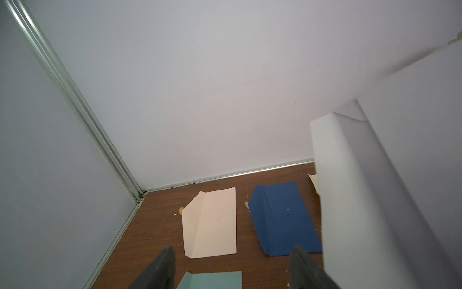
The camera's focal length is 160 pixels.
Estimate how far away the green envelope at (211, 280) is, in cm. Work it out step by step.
Actual span ~ 12.7 cm
Opposite edges: (181, 280), (241, 280)
Apparent span = 241 - 181 = 60 px
Distance = focal length * actual span / apparent span = 160 * 12.7 / 60 = 33.9 cm
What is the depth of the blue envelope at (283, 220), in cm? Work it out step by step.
Actual span ~ 14.2 cm
Opposite edges: (256, 231), (307, 211)
Apparent span = sqrt((307 - 256)**2 + (231 - 211)**2) = 55 px
Distance = focal length * actual span / apparent span = 160 * 14.2 / 55 = 41.3 cm
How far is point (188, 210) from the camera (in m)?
0.505
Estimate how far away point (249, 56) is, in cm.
45.7
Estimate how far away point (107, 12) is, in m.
0.423
